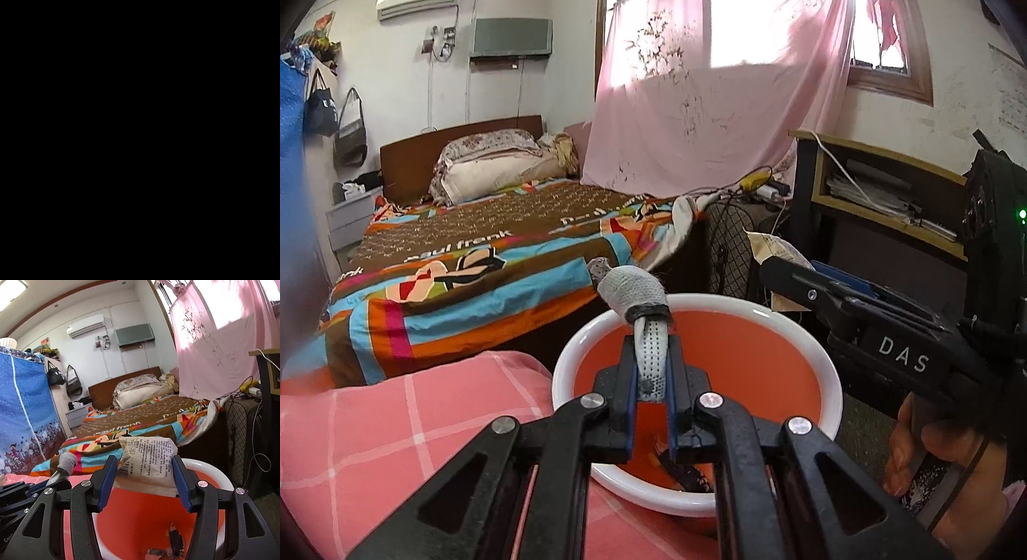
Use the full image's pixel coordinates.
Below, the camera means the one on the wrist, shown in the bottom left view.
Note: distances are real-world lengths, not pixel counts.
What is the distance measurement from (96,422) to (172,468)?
151.2 centimetres

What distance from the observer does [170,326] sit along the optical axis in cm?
145.9

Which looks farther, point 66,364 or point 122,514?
point 66,364

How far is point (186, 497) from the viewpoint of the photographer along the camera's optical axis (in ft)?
0.22

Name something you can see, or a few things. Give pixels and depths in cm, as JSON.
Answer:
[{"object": "snack packet", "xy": [150, 459], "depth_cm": 10.9}]

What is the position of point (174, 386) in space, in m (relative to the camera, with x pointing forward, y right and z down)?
(1.967, 0.531, -0.528)

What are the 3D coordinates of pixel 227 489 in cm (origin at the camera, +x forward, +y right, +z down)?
(16.6, 15.0, 11.8)

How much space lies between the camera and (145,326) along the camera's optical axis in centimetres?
216.8

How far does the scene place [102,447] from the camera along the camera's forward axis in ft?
2.01

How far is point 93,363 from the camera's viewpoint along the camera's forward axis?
2347 mm

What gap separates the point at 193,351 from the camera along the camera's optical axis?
1.19 meters

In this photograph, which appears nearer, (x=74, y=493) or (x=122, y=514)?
(x=74, y=493)

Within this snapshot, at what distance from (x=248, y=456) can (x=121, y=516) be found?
1.888ft

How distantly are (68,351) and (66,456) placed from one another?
9.536 ft

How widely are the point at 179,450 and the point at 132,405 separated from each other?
4.576ft

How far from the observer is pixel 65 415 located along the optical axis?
6.663 feet

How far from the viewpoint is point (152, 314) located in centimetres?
184.2

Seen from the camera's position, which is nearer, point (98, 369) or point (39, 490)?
point (39, 490)
